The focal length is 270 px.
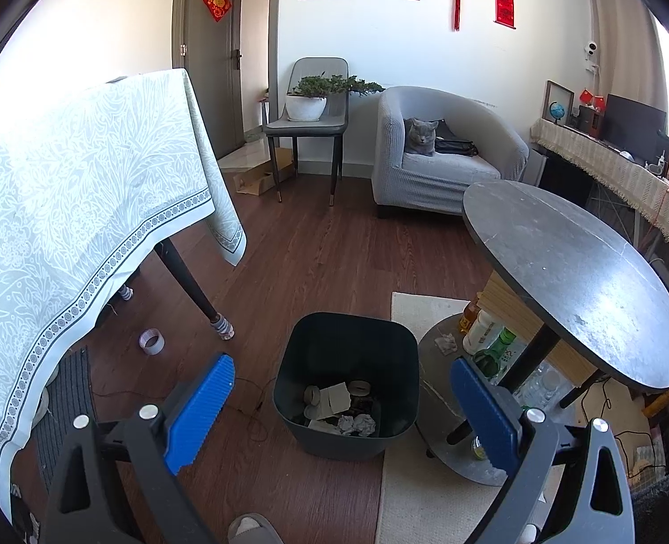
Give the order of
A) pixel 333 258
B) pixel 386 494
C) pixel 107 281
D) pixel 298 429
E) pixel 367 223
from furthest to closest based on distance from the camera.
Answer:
pixel 367 223 > pixel 333 258 > pixel 386 494 > pixel 298 429 > pixel 107 281

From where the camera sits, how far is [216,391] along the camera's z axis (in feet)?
0.309

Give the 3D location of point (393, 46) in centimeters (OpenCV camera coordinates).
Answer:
(34.4, -135.7, 119.3)

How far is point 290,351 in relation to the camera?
0.460 meters

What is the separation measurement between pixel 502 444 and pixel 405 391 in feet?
1.454

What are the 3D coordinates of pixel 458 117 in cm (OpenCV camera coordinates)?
(70.4, -89.6, 127.1)

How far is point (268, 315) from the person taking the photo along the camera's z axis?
0.862 meters

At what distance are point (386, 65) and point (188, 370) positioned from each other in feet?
5.935

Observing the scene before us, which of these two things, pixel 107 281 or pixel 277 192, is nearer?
pixel 107 281

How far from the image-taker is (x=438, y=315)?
865mm

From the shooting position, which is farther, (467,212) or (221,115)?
(221,115)

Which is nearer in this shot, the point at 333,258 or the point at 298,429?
the point at 298,429

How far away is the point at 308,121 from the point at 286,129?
160 millimetres

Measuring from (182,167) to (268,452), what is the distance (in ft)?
2.049

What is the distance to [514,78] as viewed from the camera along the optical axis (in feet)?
3.656

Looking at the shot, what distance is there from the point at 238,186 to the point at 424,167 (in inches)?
44.64

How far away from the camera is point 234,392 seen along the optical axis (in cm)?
64.4

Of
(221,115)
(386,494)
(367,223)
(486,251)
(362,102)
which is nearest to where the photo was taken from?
(486,251)

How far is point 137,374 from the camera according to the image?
64.5 cm

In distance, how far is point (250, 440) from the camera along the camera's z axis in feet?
1.798

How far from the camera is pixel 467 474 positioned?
1.214 feet

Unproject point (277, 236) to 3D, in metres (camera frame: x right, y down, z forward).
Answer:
(-0.257, -0.159, 1.212)

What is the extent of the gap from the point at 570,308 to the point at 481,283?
2.909 feet
